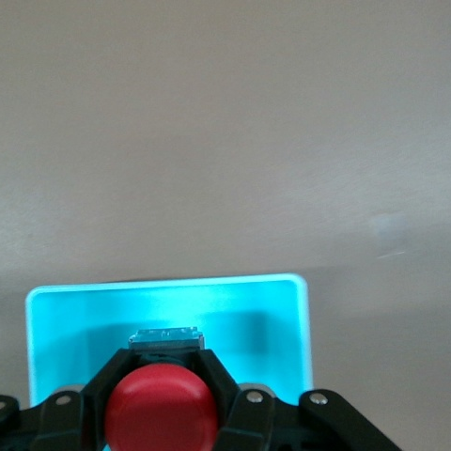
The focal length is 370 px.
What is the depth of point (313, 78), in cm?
25.7
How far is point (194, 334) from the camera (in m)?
0.154
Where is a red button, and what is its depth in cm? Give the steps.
Location: (162, 409)
Edge pixels: (106, 407), (215, 407)
Apparent size = 215 - 106 = 109 px
Real size ≈ 3.4 cm
Distance = focal length * real size / apparent size = 370 * 3.4 / 109 = 11.5 cm
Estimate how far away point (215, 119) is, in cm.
25.6
